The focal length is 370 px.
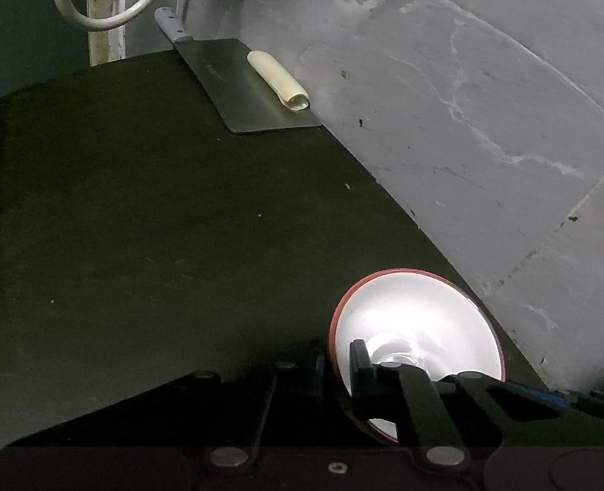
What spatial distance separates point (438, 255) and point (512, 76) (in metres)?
0.131

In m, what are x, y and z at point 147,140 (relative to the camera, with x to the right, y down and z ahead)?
(-0.118, -0.079, 0.255)

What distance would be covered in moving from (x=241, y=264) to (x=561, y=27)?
0.216 metres

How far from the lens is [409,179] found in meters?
0.252

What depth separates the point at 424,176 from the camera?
0.240 metres

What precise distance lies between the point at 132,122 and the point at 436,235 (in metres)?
0.249

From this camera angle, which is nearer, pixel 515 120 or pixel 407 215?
pixel 515 120

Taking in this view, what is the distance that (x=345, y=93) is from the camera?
275 millimetres

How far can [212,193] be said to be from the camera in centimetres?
23.6

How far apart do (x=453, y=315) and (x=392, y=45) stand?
0.180 m

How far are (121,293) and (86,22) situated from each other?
0.417m

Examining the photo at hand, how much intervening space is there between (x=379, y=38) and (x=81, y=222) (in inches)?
9.05

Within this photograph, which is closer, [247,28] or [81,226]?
[81,226]

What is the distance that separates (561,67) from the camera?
0.447 feet

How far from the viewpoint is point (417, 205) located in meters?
0.253

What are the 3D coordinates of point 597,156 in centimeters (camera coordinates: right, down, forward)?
(14.5, -4.7, 13.7)

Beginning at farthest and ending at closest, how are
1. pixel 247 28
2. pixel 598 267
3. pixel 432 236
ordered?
pixel 247 28, pixel 432 236, pixel 598 267

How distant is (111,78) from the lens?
29.8cm

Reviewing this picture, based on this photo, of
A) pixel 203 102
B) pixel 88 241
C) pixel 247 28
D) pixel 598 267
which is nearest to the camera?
pixel 598 267

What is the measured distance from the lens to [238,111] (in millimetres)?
289

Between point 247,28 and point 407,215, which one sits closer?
point 407,215

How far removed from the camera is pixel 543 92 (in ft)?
0.494

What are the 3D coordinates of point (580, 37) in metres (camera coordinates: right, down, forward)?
(0.131, -0.105, 0.121)
